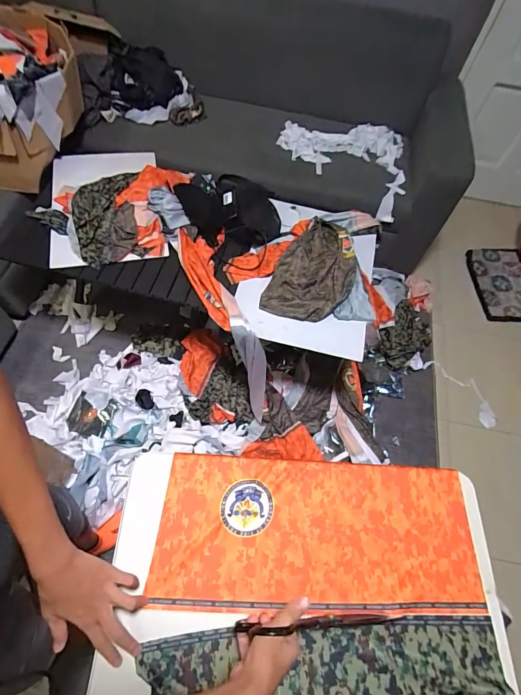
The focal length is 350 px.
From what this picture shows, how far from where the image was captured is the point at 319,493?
570mm

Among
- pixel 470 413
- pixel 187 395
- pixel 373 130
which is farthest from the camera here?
pixel 373 130

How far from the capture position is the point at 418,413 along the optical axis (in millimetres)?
1491

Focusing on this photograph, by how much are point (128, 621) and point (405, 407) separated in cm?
131.5

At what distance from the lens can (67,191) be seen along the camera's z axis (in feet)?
4.319

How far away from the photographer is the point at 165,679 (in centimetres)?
42.4

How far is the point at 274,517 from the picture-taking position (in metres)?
0.542

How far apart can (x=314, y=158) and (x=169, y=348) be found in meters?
1.035

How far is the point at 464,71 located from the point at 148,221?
1584 mm

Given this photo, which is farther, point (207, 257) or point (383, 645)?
point (207, 257)

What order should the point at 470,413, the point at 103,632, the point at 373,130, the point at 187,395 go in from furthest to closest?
the point at 373,130, the point at 470,413, the point at 187,395, the point at 103,632

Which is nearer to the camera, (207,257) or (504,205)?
(207,257)

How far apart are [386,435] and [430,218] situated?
0.944 meters

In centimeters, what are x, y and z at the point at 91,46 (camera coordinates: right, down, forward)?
(-65.6, -114.5, 148.2)

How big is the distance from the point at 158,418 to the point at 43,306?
31.15 inches

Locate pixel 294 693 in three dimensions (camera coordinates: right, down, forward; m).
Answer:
(0.046, 0.473, 0.434)

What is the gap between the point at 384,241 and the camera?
5.649ft

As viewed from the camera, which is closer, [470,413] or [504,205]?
[470,413]

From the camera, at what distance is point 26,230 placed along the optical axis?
121.8cm

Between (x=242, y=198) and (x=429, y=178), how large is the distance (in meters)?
0.746

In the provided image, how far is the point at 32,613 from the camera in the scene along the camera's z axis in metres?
0.512

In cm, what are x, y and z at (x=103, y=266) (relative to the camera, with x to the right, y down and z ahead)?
(-51.0, -25.3, 116.8)

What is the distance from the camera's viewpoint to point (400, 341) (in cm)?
153.3
